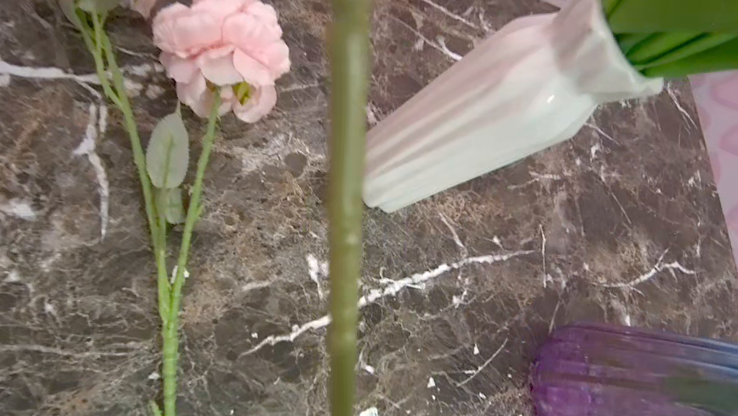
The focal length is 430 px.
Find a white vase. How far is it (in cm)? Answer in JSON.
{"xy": [490, 113], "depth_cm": 20.4}
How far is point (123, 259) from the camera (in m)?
0.234
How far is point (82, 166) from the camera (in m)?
0.234
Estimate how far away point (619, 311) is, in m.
0.441
